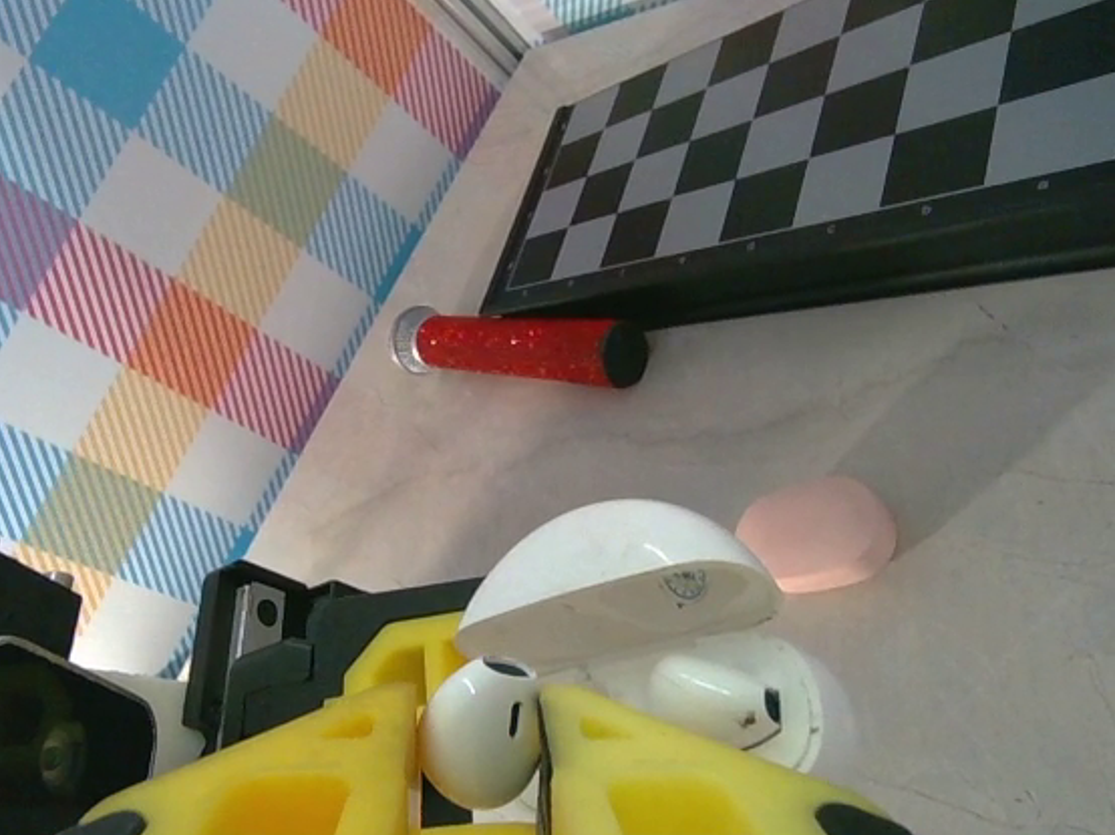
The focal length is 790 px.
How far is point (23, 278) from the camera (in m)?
0.634
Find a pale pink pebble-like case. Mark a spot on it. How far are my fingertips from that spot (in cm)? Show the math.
Where the fingertips would meet: pixel (478, 727), depth ≈ 9.3 cm
Pale pink pebble-like case: pixel (818, 532), depth ≈ 30.8 cm
Ahead = object depth − fingertip depth = 30.8 − 9.3 = 21.5 cm
Right of the fingertips ≈ 13.6 cm
Down from the fingertips ≈ 0.5 cm
Distance = √(ahead² + right² + down²) = √(21.5² + 13.6² + 0.5²) = 25.4 cm
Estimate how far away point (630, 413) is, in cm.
44.6
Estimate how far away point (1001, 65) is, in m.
0.325
